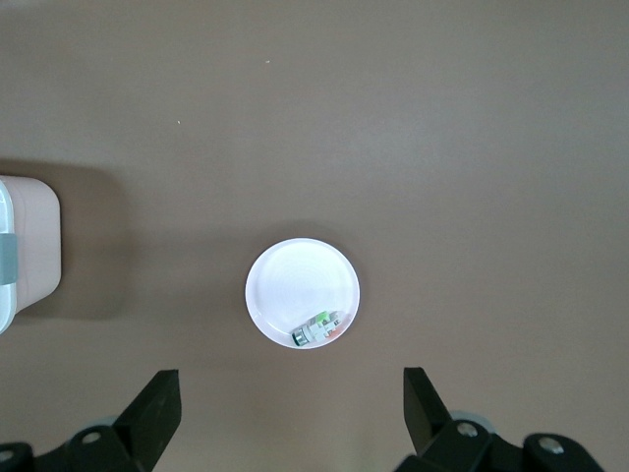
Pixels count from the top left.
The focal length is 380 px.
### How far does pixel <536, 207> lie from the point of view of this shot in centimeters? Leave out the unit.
60.4

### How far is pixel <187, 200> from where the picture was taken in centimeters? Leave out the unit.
61.1

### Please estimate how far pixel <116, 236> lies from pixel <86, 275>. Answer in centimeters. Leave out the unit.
8.6

